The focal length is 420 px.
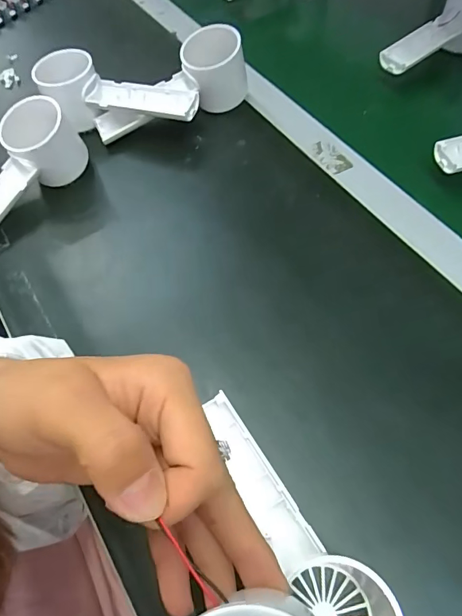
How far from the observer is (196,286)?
1.138 ft

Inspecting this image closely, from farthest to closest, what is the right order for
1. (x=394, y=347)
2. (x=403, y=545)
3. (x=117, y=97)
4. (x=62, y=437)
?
1. (x=117, y=97)
2. (x=394, y=347)
3. (x=403, y=545)
4. (x=62, y=437)

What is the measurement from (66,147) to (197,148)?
0.119 metres

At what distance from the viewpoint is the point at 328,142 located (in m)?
0.409

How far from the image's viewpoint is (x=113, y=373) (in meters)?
0.150

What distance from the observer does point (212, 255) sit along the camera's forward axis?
35.5cm

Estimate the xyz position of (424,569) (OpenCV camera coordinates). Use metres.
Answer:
(0.111, 0.150, 0.236)

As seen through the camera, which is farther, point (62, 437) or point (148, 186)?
point (148, 186)

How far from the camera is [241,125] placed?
1.407 feet

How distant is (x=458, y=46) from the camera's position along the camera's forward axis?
46.5 centimetres

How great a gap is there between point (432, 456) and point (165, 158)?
0.337m

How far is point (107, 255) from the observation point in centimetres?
36.4

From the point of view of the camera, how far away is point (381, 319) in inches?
11.69

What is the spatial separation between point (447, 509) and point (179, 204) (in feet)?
1.010

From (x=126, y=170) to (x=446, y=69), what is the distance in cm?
37.5

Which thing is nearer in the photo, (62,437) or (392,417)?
(62,437)

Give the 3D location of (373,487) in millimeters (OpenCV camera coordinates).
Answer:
(88, 111, 257)

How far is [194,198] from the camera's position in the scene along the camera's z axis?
38.4cm

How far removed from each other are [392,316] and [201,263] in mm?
155

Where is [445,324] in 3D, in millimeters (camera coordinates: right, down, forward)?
(150, 12, 297)

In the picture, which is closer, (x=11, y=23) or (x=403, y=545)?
(x=403, y=545)

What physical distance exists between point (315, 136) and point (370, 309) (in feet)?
0.680

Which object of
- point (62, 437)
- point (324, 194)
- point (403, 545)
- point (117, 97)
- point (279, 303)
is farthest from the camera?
point (117, 97)
